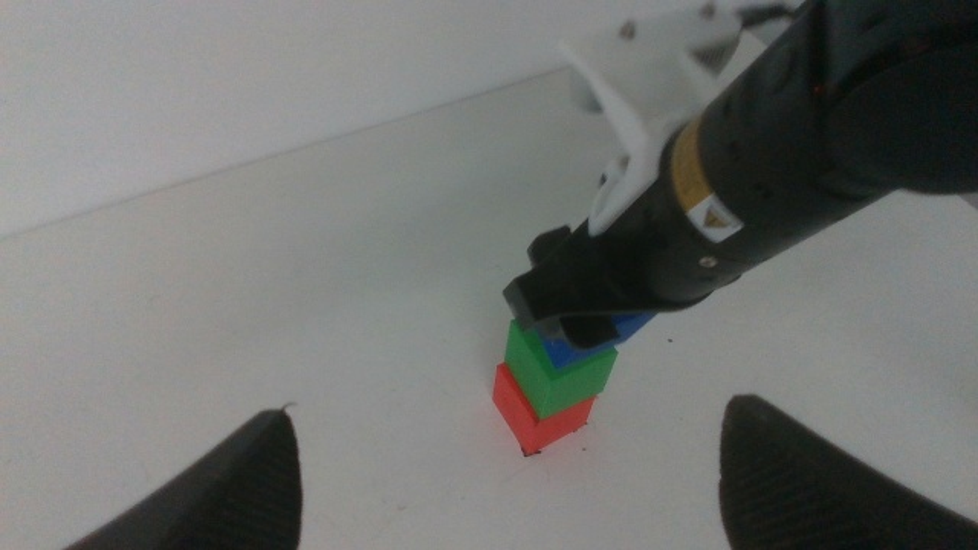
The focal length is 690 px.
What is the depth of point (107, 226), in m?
0.597
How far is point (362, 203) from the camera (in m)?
0.643
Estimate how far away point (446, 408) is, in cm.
51.3
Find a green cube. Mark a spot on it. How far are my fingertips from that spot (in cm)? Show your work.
Where the fingertips would meet: at (511, 455), depth: about 11.9 cm
Green cube: at (555, 388), depth: about 42.2 cm
Forward = object depth - fingertip depth = 42.2 - 11.9 = 30.3 cm
Right of the fingertips: about 3.7 cm
Down from the fingertips: about 3.8 cm
Straight-line distance = sqrt(forward^2 + right^2 + down^2) = sqrt(30.3^2 + 3.7^2 + 3.8^2) = 30.8 cm
